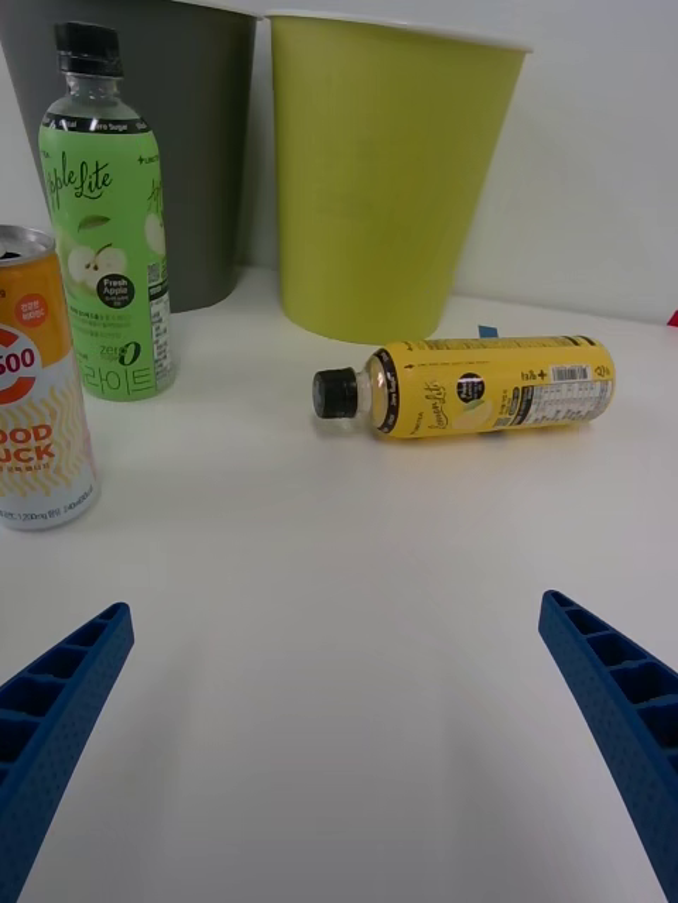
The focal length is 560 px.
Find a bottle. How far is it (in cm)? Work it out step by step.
Pixel: (102, 174)
Edge pixels: (51, 218), (161, 202)
Apparent size = sqrt((161 - 51)^2 + (218 - 202)^2) = 111 px
Actual size: about 6.2 cm
Depth = focal length * actual size / apparent size = 560 * 6.2 / 111 = 31.3 cm
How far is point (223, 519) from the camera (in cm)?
29.4
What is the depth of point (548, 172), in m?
0.553
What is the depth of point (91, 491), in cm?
28.2
